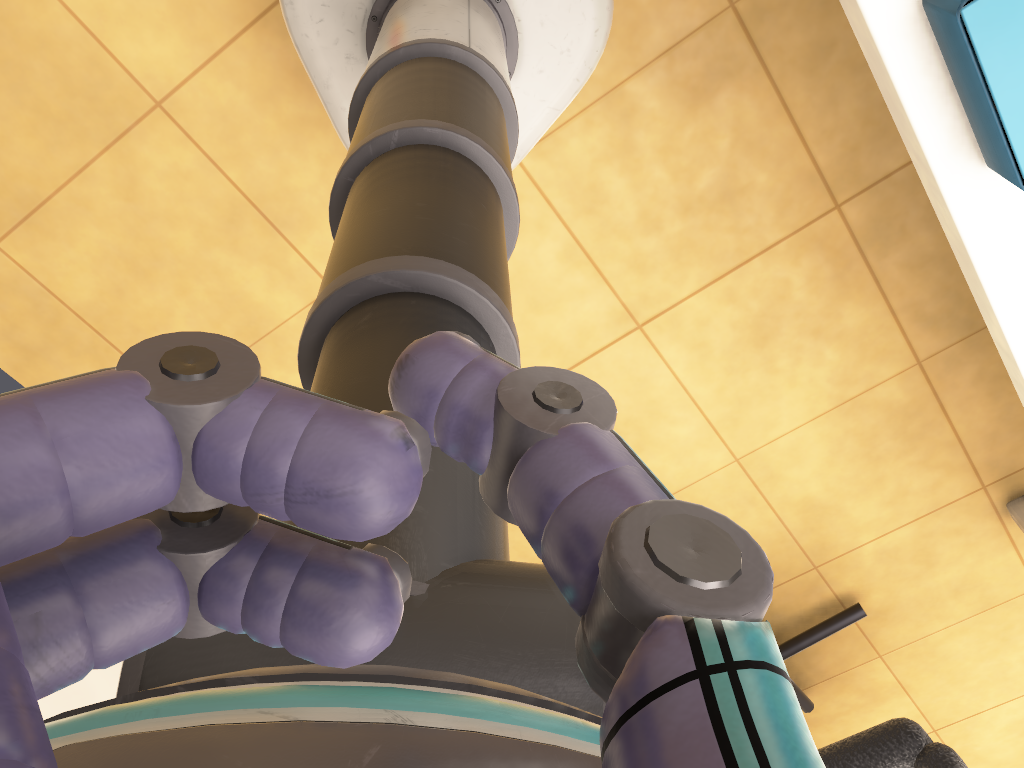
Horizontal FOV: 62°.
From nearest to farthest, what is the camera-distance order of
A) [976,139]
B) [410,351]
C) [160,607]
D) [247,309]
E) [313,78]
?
[160,607], [410,351], [976,139], [313,78], [247,309]

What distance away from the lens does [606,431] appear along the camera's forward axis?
0.081 meters

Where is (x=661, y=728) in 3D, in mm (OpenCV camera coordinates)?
(10, 22, 55)

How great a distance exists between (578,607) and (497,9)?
106.7cm

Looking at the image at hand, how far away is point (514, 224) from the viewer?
606 mm

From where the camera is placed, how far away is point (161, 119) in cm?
134.7

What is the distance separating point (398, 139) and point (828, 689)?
2120 mm

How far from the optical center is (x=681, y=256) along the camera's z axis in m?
1.519

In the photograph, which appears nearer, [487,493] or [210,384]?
[210,384]

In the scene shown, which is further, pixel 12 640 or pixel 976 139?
pixel 976 139

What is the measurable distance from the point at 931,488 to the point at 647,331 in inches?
30.47

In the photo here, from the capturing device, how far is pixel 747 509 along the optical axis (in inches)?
73.41

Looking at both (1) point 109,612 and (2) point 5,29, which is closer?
(1) point 109,612

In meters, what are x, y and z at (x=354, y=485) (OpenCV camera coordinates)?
(-0.011, 0.007, 0.062)

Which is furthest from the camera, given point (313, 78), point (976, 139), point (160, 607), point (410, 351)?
point (313, 78)

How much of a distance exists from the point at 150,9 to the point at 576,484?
141.5 centimetres

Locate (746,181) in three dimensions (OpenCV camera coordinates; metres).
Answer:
(0.397, -0.342, 1.447)

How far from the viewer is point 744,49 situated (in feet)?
4.354

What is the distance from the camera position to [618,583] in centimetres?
6.5

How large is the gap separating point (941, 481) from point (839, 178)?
77.7cm

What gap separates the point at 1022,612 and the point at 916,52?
193.3 cm

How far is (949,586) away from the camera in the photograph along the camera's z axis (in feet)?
6.664

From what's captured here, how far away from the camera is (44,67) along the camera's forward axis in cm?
129.6
